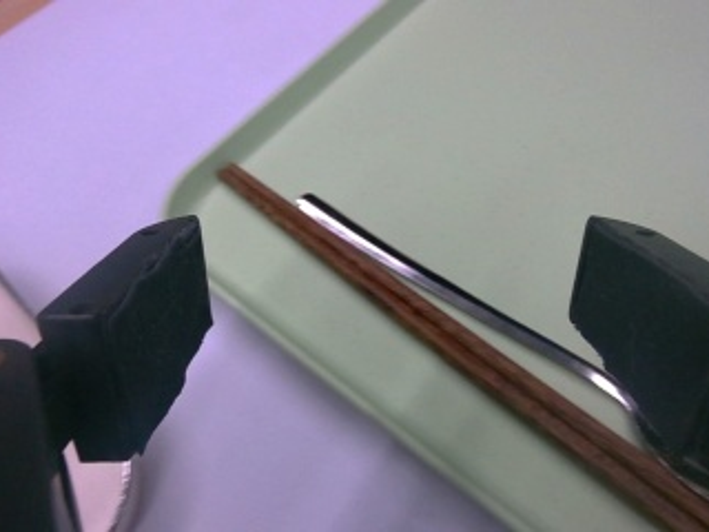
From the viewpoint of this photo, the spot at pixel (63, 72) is 0.28 m away.
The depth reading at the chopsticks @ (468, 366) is 0.15 m.
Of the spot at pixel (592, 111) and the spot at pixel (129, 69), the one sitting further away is the spot at pixel (129, 69).
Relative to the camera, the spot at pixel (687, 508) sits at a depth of 0.12 m.
